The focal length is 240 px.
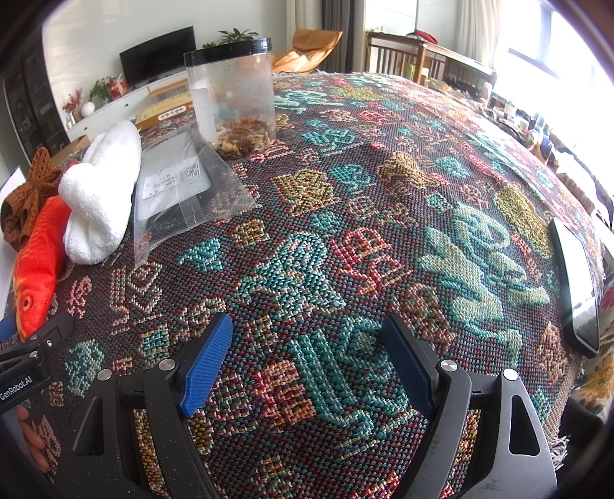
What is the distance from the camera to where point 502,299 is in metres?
0.120

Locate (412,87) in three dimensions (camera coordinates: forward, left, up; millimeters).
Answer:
(450, -280, 428)

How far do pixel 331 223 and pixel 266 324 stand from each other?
8.1 centimetres

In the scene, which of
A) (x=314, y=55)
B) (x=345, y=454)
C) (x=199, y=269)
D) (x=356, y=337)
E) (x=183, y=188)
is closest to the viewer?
(x=345, y=454)

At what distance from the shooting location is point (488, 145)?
26.6 centimetres

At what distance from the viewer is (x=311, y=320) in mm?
119

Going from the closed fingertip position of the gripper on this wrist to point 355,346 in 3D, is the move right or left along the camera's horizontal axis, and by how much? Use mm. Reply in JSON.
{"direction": "right", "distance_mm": 25}

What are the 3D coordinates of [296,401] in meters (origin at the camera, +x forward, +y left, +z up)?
(0.095, 0.003, -0.068)

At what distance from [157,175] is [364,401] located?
243mm

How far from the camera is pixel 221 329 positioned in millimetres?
101

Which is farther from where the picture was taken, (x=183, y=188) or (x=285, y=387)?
(x=183, y=188)

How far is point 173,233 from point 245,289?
7.5 centimetres

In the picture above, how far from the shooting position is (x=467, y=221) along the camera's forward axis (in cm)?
15.6

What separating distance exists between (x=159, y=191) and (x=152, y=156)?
0.282 ft

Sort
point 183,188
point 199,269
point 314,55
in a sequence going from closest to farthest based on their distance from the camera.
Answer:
point 199,269, point 183,188, point 314,55

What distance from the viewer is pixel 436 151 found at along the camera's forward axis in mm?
232

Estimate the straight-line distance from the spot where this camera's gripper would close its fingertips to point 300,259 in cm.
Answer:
3.6

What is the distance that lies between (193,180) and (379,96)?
1.253 ft

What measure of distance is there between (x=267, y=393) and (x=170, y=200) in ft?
0.500

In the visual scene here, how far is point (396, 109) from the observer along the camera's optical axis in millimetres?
317

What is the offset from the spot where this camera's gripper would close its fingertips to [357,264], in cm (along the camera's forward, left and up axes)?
(1.1, -3.1, 3.1)

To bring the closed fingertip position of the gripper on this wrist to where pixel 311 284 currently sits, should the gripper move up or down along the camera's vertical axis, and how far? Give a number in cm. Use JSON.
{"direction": "up", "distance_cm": 2.0}

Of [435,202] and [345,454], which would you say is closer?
[345,454]

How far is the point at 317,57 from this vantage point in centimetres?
146.2

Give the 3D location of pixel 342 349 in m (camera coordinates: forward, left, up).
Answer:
(0.110, -0.019, -0.047)

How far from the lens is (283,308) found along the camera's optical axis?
0.124 metres

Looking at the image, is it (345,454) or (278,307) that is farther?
(278,307)
